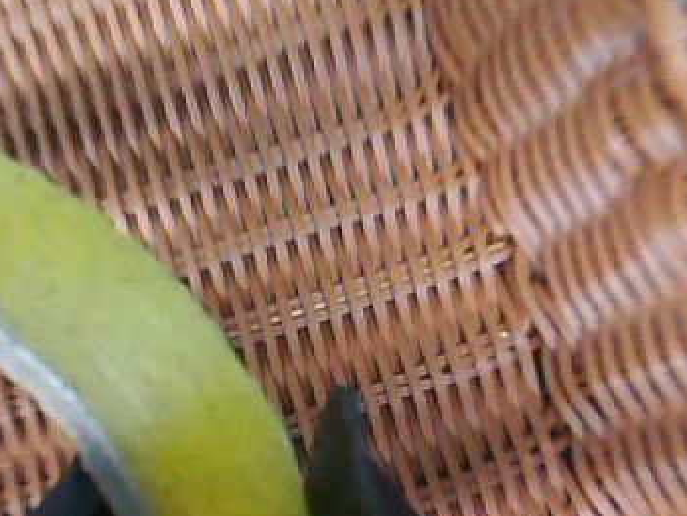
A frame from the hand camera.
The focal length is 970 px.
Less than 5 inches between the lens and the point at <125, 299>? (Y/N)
Y

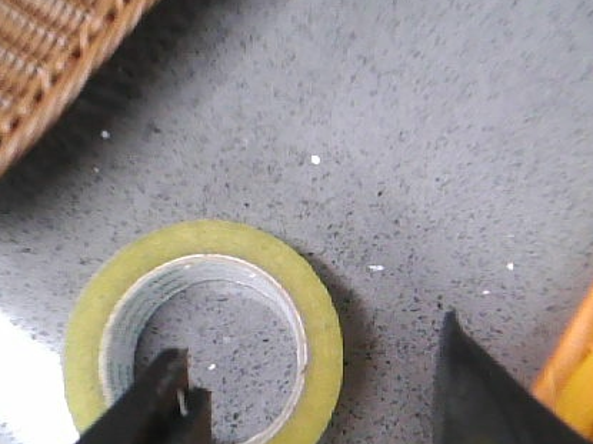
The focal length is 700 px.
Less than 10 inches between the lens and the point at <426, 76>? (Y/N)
N

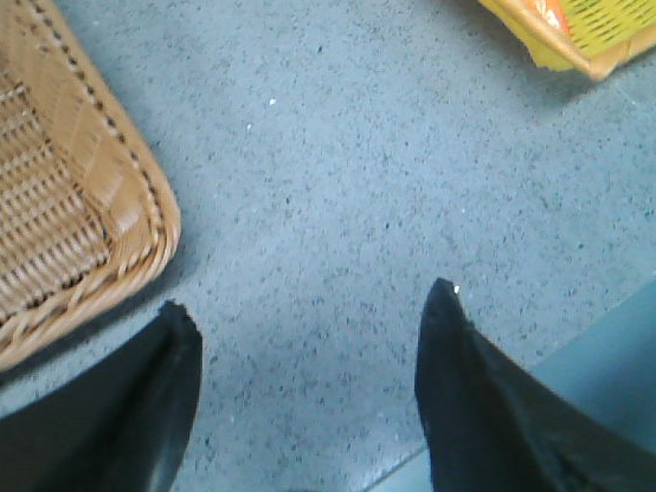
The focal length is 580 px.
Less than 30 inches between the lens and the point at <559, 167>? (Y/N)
Y

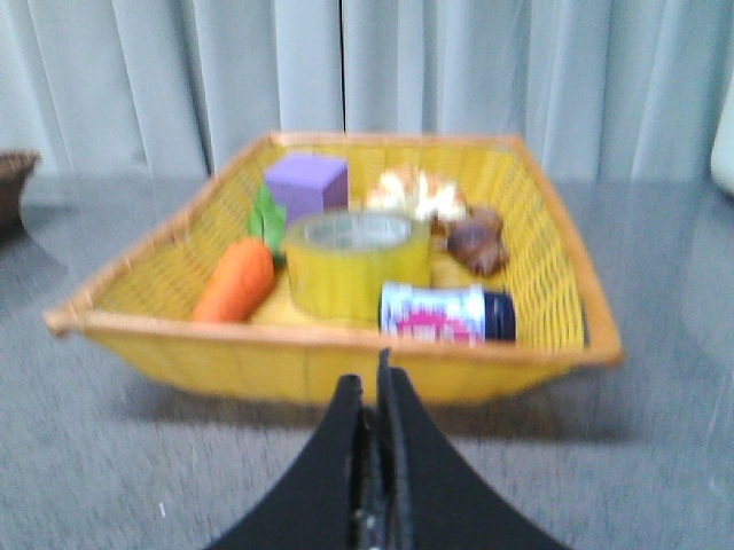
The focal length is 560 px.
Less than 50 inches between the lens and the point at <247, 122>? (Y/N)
Y

